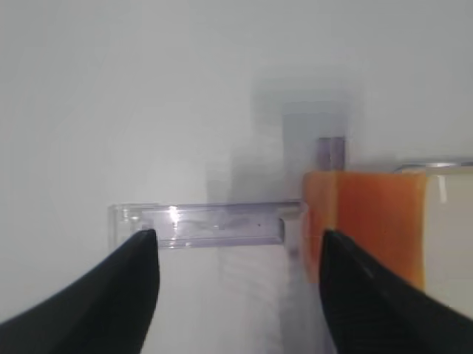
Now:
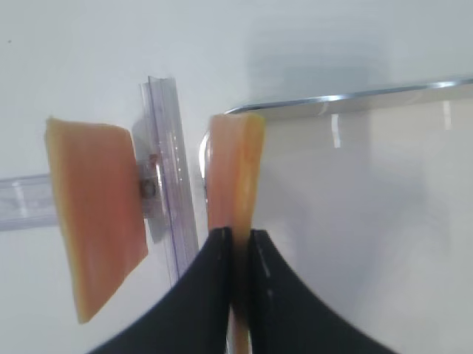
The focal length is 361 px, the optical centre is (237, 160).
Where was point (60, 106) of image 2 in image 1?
[249, 150]
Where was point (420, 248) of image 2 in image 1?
out of view
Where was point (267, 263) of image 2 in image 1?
on the gripper
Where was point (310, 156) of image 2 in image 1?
[446, 206]
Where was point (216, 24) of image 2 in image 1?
[382, 97]
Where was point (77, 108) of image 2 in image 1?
[263, 153]
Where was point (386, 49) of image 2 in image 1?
out of view
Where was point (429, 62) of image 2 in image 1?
out of view
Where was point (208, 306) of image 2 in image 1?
on the gripper
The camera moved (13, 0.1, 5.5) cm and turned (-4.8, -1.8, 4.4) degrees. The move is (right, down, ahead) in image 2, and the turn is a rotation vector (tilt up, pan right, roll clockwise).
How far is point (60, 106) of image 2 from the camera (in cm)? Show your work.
Match in image 1: (249, 150)
Lens distortion: small
With the camera's turn undone = (249, 150) rotated by (4.8, 1.8, -4.4) degrees = (258, 118)
Parallax in x = 258 − 60 = 198 px
Pixels from centre = 258 − 237 = 21 px
Depth = (focal length × move right − pixels from centre × move ahead) / parallax = (361 × 13 − 21 × 5.5) / 198 = (4693 − 115.5) / 198 = 4577.5 / 198 = 23.1 cm
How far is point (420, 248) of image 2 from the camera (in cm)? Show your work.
Match in image 1: out of view, so can't triangulate
Estimated depth ≈ 23.7 cm
